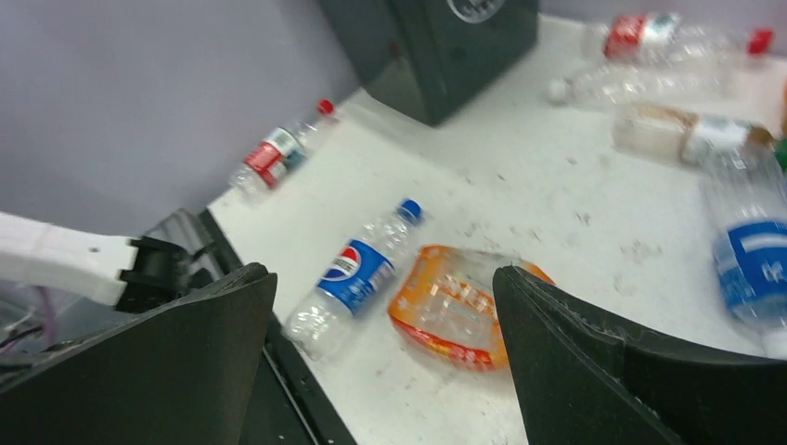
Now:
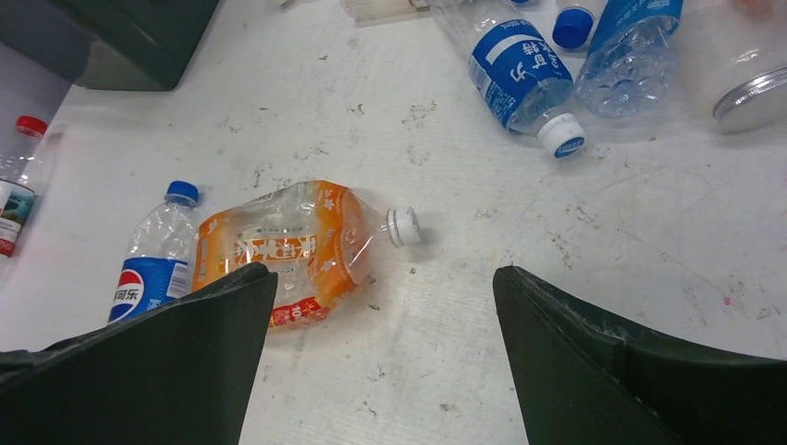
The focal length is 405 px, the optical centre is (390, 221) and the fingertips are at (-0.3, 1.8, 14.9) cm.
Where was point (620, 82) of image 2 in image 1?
out of view
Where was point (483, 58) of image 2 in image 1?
[738, 241]
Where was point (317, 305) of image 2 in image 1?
[490, 362]
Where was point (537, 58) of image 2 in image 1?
out of view
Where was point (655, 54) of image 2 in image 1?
out of view
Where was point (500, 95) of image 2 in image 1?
[740, 281]
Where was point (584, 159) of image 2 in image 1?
out of view
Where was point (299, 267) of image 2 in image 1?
[484, 322]
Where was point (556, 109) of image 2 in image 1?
out of view
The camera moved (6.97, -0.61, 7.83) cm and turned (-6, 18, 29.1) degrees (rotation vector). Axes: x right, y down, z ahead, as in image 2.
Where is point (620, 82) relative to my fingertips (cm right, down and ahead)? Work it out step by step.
Same point in image 1: out of view, so can't triangulate
Depth by eye: about 28.6 cm
Right of the camera: about 16.5 cm
Down from the camera: about -10.0 cm
From the fingertips = (right, down, depth) - fingertips = (16.5, -10.0, 28.6) - (-0.3, 1.8, 14.9) = (16.8, -11.8, 13.7) cm
Is that point where the fingertips would close? no
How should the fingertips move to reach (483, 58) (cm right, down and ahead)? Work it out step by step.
Same point in image 1: (738, 241)
Lens distortion: too large to triangulate
Depth by eye: about 33.0 cm
Right of the camera: about 7.7 cm
Down from the camera: about -13.4 cm
From the fingertips = (right, down, depth) - fingertips = (7.7, -13.4, 33.0) - (-0.3, 1.8, 14.9) = (8.0, -15.2, 18.1) cm
Is that point where the fingertips would close? no
